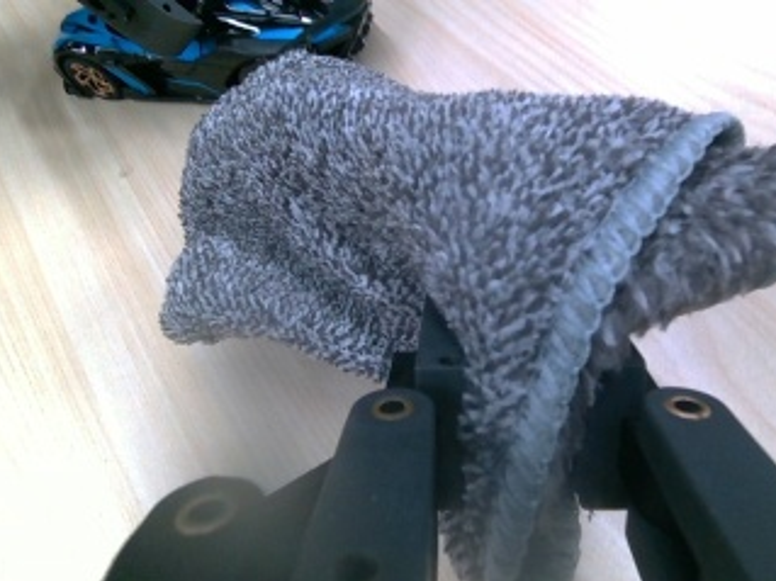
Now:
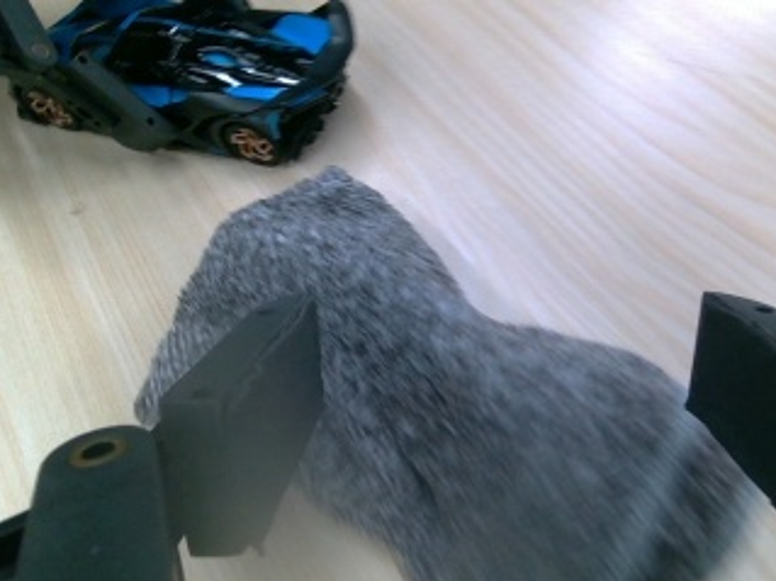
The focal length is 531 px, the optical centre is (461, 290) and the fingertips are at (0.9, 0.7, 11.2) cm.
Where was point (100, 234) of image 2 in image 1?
[148, 192]
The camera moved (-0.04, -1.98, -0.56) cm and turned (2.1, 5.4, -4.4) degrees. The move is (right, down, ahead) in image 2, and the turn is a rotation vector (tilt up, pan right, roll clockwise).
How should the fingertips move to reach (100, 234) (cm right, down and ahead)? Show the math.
Match in image 1: (148, 192)
Lens distortion: small
With the camera's turn undone = (148, 192) rotated by (-2.1, -5.4, 4.4) degrees = (87, 180)
Parallax in y = 180 − 234 = -54 px
Pixels from centre = 180 − 290 = -110 px
Depth = (focal length × move down − pixels from centre × move ahead) ÷ parallax = (531 × (-1.98) − (-110) × (-0.56)) ÷ (-54) = (-1051.38 − 61.6) ÷ (-54) = -1112.98 ÷ (-54) = 20.6 cm
Right of the camera ≈ -14.2 cm
Down from the camera ≈ -2.2 cm
From the fingertips = (right, down, depth) − fingertips = (-14.2, -2.2, 20.6) − (0.9, 0.7, 11.2) = (-15.1, -2.9, 9.4) cm
Is that point where the fingertips would close? no
